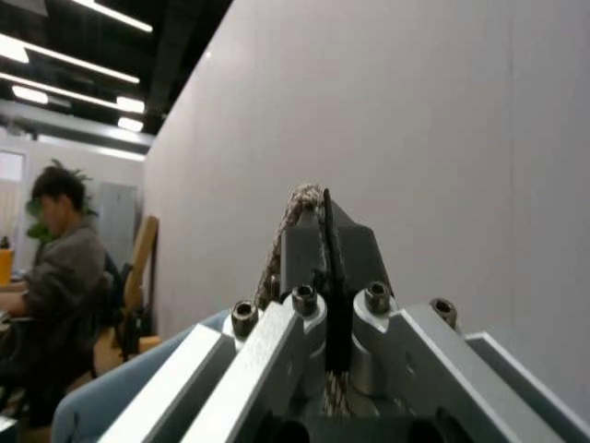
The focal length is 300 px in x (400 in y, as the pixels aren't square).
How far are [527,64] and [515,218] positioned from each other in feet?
0.590

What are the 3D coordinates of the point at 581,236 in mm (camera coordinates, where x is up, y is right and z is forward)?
(-15, 400, 408)

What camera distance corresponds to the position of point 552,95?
1.420 feet

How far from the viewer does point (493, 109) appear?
0.496 m

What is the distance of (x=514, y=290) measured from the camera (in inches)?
18.82

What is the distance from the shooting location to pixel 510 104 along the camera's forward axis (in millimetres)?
477

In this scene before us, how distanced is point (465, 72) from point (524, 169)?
16.6cm

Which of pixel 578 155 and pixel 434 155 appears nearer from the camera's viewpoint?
pixel 578 155

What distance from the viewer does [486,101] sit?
1.658 feet

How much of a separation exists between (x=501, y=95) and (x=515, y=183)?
112 millimetres

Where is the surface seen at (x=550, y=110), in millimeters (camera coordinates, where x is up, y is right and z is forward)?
(124, 381, 435)

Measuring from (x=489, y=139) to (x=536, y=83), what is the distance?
0.083 metres

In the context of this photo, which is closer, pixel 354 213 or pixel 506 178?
pixel 506 178

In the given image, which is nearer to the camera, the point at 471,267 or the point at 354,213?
the point at 471,267

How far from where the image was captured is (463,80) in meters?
0.537

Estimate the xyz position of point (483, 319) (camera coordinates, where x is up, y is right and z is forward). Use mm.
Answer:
(-126, 332, 512)

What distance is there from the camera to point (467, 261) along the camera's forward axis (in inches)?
21.19

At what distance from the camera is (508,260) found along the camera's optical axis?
0.484 metres

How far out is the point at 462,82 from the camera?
538mm

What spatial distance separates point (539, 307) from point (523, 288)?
2.9 cm

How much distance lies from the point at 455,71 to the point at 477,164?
138 mm
